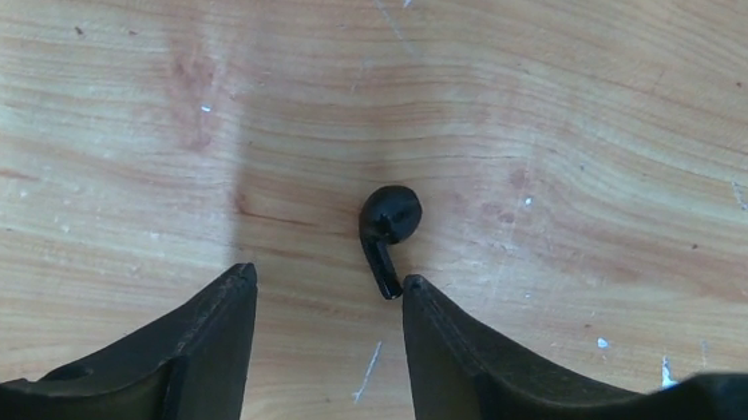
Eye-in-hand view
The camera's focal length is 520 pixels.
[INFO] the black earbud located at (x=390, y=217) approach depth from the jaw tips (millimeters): 9
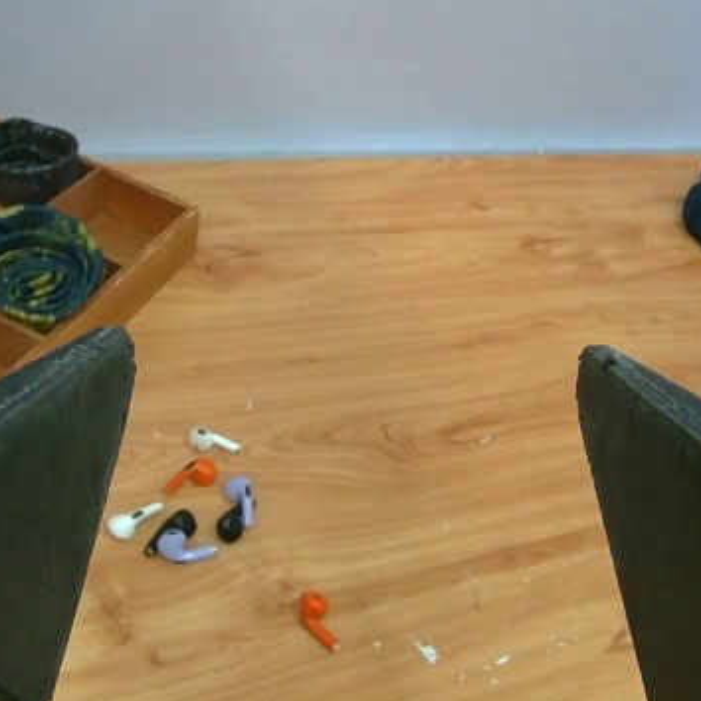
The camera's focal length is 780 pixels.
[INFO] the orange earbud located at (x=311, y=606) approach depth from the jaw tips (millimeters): 40
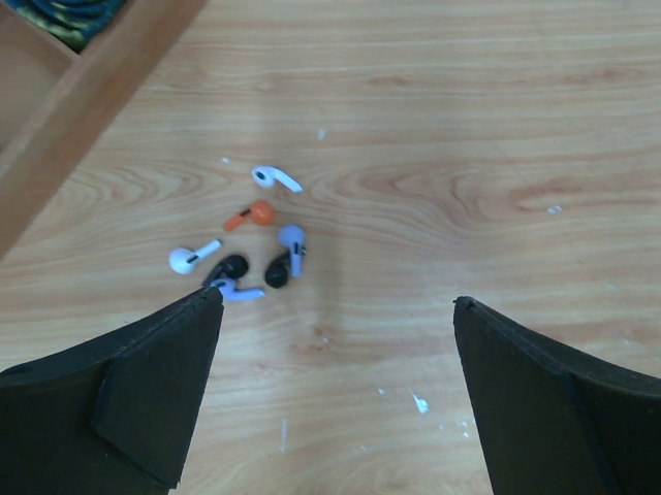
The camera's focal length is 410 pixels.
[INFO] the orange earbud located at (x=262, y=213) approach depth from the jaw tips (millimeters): 99
